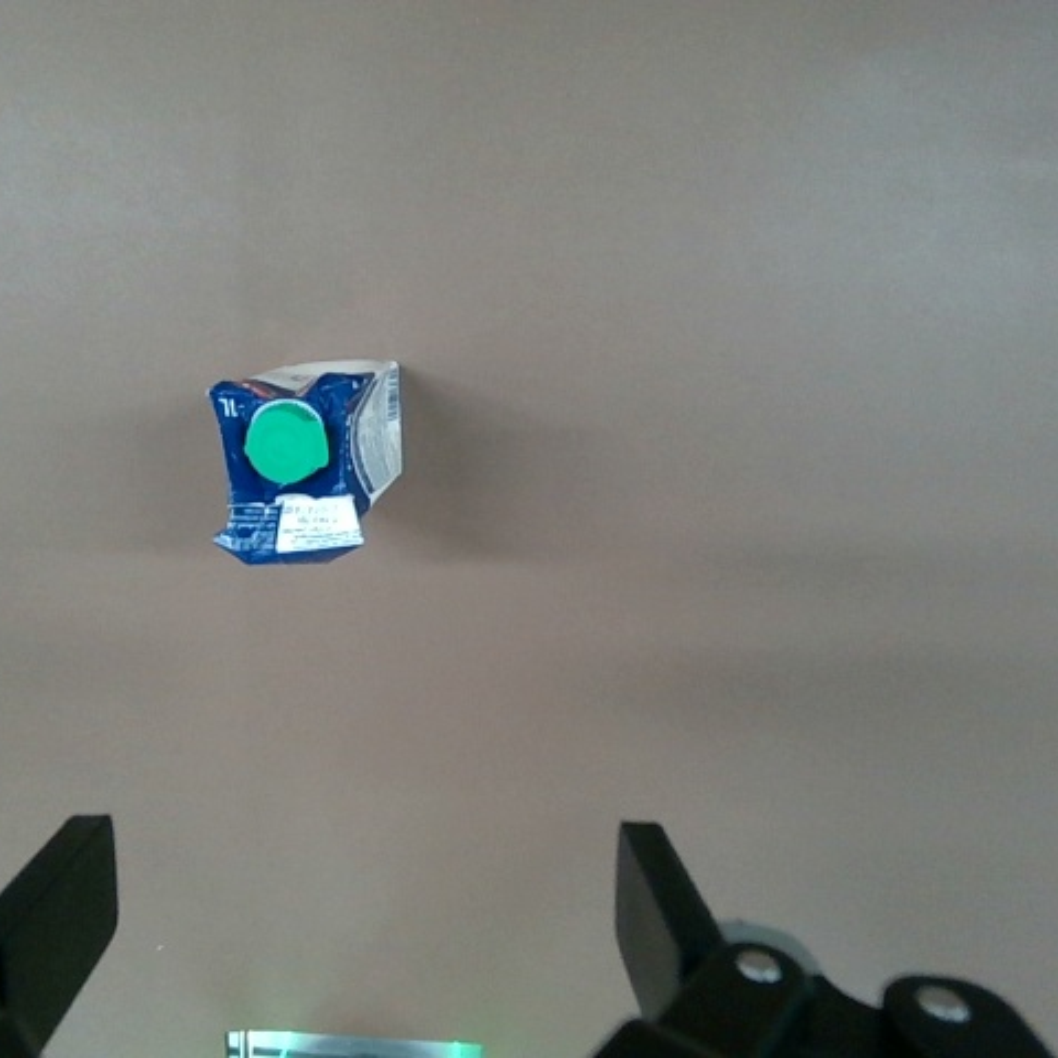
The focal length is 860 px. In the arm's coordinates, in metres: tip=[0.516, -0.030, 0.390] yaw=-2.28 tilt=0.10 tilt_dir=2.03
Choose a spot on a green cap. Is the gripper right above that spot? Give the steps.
Green cap: pixel (285, 446)
Spot straight below the gripper: (431, 501)
Error right in the picture ≈ -0.052 m
Error up in the picture ≈ 0.056 m
Picture right, in the arm's axes = (cos(yaw), sin(yaw)) = (cos(-2.28), sin(-2.28)) = (-0.651, -0.759)
Picture up, in the arm's axes = (-sin(yaw), cos(yaw)) = (0.759, -0.651)
Move = error right × picture right + error up × picture up = -0.052 × (-0.651, -0.759) + 0.056 × (0.759, -0.651) = (0.076, 0.003) m
Target = tip + move = (0.516, -0.030) + (0.076, 0.003) = (0.592, -0.027) m
Length of the move = √(0.076² + 0.003²) = 0.076 m
Lined up (within 0.02 m)? 0.076 ≥ 0.02, so no
